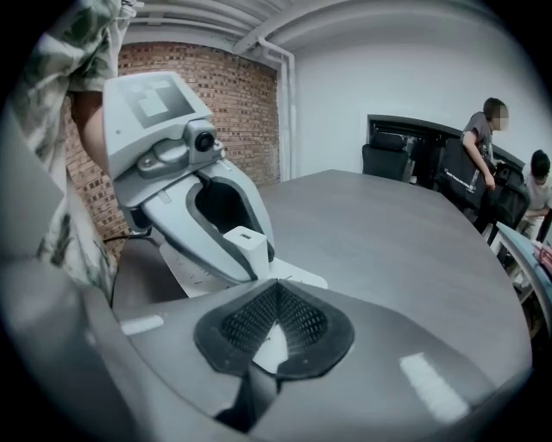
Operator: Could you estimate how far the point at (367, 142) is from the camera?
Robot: roughly 1.10 m
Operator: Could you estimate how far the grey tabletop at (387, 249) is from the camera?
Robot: roughly 0.16 m
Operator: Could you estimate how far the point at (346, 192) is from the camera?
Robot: roughly 0.41 m
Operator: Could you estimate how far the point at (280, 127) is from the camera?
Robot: roughly 1.75 m
